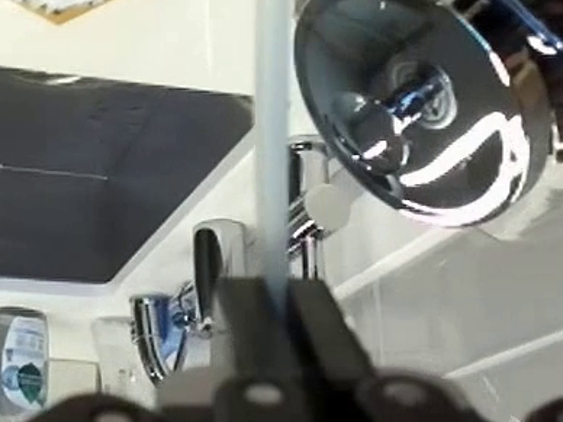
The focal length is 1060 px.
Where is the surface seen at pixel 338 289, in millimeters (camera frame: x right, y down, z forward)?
(45, 67, 922)

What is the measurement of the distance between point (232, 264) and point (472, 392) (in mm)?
346

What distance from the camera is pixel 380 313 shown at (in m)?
0.880

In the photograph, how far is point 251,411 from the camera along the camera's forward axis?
0.410 ft

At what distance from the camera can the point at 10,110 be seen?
47.05 inches

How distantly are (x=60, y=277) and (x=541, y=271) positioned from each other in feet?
2.315

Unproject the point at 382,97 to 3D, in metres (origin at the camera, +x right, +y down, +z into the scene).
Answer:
(0.043, -0.050, 0.493)

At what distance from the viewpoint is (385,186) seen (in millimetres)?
517

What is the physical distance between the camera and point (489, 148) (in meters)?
0.470

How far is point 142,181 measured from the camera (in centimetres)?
120.2

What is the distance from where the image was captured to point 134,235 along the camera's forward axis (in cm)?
122.5

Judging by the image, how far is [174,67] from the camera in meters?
0.749

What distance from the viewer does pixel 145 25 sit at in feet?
2.286

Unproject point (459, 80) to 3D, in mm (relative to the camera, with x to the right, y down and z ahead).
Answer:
(70, -53, 461)
